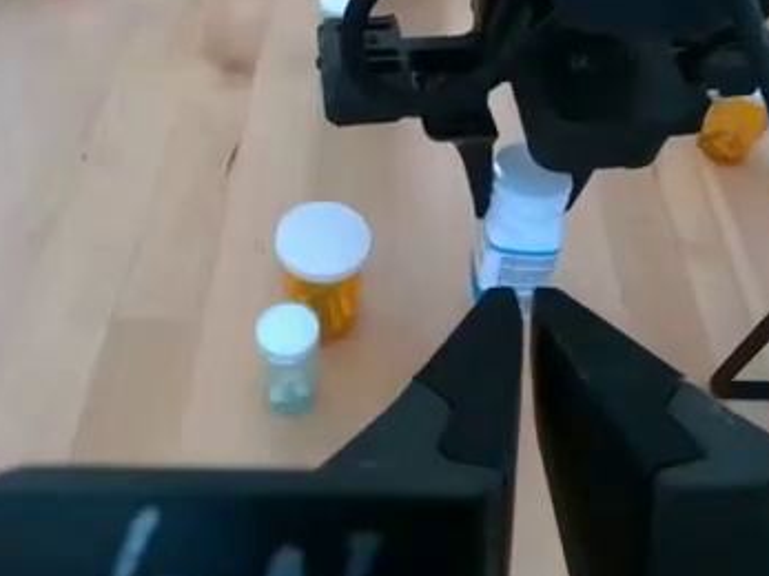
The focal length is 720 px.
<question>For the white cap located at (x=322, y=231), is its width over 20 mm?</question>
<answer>Yes</answer>
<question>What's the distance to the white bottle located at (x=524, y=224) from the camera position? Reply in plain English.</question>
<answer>In this image, the depth of the white bottle located at (x=524, y=224) is roughly 0.330 m.</answer>
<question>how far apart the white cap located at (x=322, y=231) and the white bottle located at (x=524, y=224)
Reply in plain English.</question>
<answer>Going straight from the white cap located at (x=322, y=231) to the white bottle located at (x=524, y=224) covers 0.097 m.</answer>
